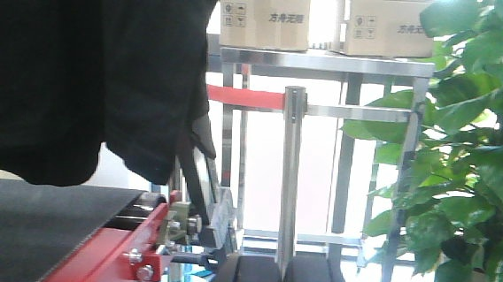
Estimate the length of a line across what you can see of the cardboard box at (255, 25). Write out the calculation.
True size ≈ 24.4 cm
Edge pixels: (221, 25), (308, 25)
Apparent size = 308 - 221 = 87 px
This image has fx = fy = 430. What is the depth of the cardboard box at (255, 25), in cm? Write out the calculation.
Distance from the camera = focal length * true size / apparent size = 430 * 24.4 / 87 = 120.6 cm
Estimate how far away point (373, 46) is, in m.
1.258
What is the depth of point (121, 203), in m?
0.536
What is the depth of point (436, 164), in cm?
136.9
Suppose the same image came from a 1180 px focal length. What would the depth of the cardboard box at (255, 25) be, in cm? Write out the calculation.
Distance from the camera = focal length * true size / apparent size = 1180 * 24.4 / 87 = 330.9 cm
